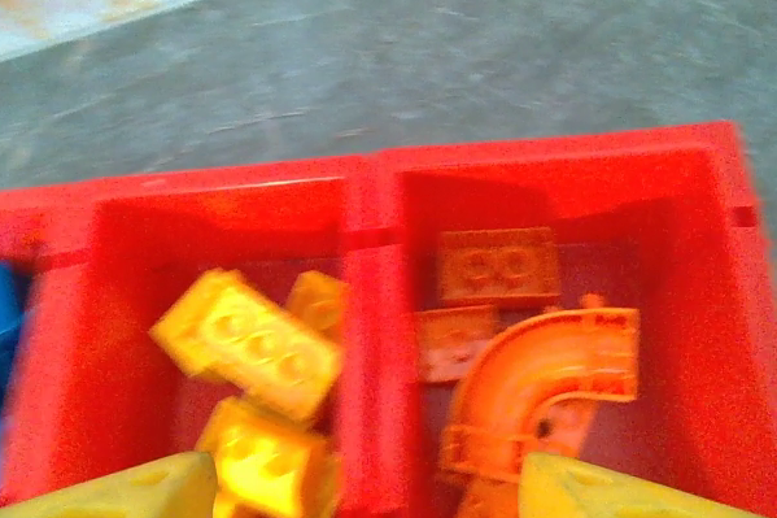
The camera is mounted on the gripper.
**In a frame centered on the curved orange arch with image x pointing right, is the x coordinate of the yellow legos negative or positive?
1. positive
2. negative**
2

**If tape were laid horizontally from the left edge of the picture, which would it reach only using more tape, the curved orange arch or the yellow legos?
1. the curved orange arch
2. the yellow legos**
1

